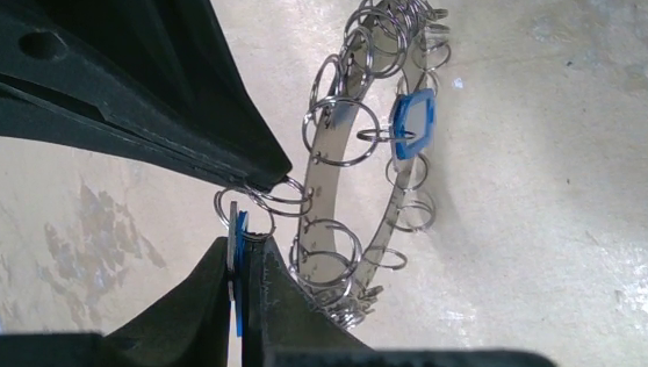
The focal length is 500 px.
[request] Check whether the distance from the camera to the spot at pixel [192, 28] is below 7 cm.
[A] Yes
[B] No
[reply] [B] No
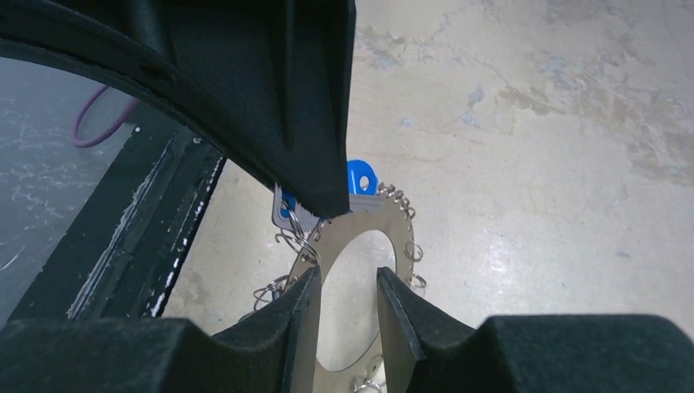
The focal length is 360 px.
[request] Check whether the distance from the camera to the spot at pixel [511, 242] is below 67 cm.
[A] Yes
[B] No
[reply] [A] Yes
